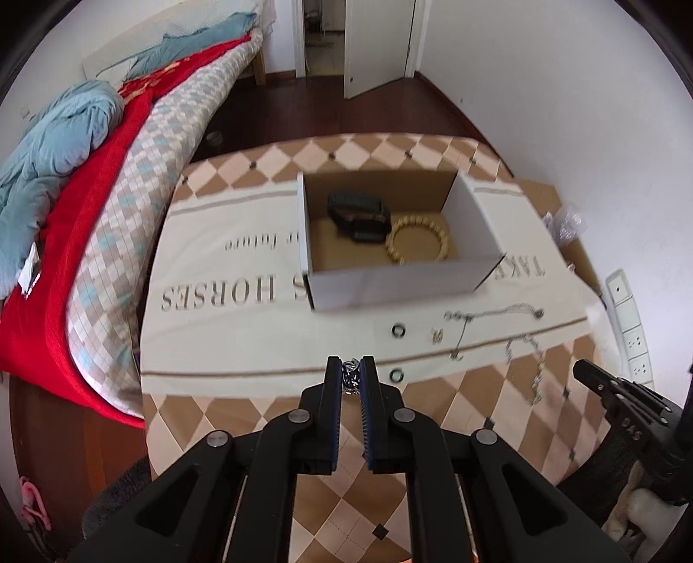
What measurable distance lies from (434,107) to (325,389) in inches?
73.29

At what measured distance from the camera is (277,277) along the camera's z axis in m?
0.273

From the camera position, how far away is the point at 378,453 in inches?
2.63

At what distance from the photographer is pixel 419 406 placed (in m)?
0.222

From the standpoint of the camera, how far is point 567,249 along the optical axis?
681mm

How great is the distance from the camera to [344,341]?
0.246 m

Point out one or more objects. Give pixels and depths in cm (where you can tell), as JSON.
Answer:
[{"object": "white door", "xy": [374, 39]}, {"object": "cloth", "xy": [243, 312], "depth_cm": 25.4}, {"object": "bed", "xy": [143, 182], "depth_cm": 34.3}, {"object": "red blanket", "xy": [65, 242]}, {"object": "white box", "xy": [399, 282], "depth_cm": 22.4}]

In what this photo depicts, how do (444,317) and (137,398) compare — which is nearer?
(444,317)

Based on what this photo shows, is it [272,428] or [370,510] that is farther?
[370,510]

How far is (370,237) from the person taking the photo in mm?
287

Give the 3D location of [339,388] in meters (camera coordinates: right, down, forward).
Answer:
(-0.004, 0.037, 0.098)

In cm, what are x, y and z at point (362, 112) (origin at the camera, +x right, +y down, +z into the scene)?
(7.6, -102.4, 124.6)

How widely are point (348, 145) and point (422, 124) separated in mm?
1167

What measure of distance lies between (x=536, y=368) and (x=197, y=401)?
1.180 ft

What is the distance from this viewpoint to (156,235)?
0.365 meters

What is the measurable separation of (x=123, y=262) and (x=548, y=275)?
2.012ft

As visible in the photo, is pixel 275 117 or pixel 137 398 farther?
pixel 275 117

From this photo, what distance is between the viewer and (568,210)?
61.8 centimetres
